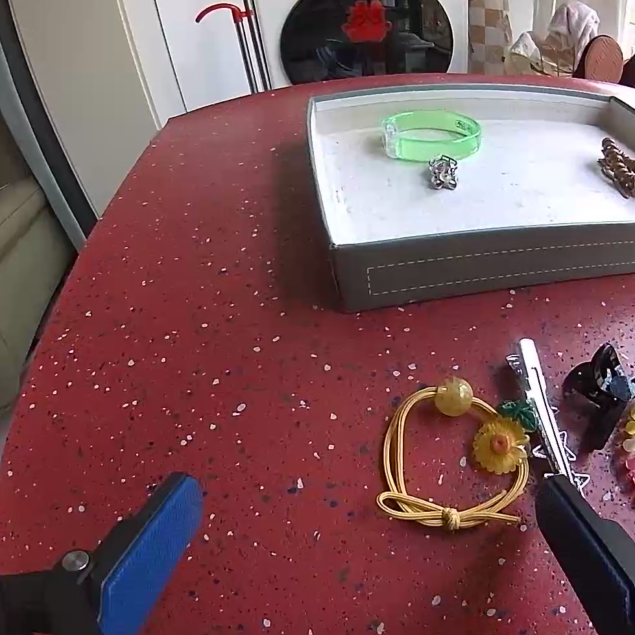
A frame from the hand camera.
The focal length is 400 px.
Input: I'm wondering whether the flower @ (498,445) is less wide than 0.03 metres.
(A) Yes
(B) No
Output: (A)
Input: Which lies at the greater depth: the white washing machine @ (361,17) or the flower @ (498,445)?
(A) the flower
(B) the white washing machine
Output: (B)
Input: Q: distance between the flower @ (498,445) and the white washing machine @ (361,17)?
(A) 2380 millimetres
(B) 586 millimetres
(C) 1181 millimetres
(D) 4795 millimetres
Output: (C)
